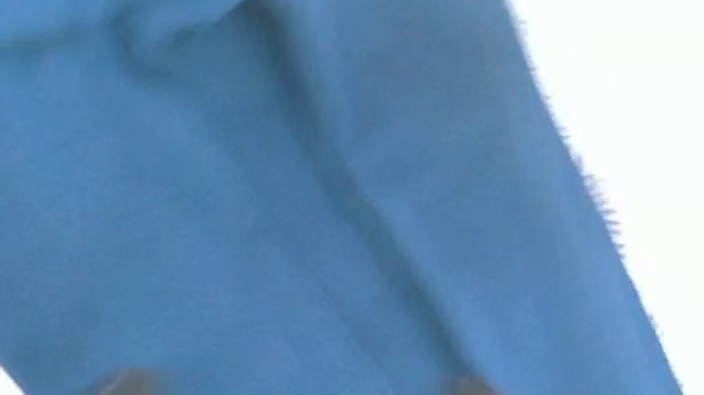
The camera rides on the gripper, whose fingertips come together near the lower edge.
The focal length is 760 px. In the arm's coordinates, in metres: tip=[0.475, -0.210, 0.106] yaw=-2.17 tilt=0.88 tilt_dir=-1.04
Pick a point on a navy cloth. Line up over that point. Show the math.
Navy cloth: at (184, 95)
Where the gripper would land: (160, 329)
Error right in the picture: about 0.008 m
Error up in the picture: about 0.068 m
Picture right, in the arm's axes = (cos(yaw), sin(yaw)) = (cos(-2.17), sin(-2.17)) = (-0.564, -0.826)
Picture up, in the arm's axes = (-sin(yaw), cos(yaw)) = (0.826, -0.564)
Move = error right * picture right + error up * picture up = 0.008 * (-0.564, -0.826) + 0.068 * (0.826, -0.564) = (0.052, -0.045) m
Target = tip + move = (0.475, -0.210) + (0.052, -0.045) = (0.527, -0.255) m
Distance to move = sqrt(0.052^2 + (-0.045)^2) = 0.069 m
Lined up before the move (within 0.02 m)? 0.069 >= 0.02, so no
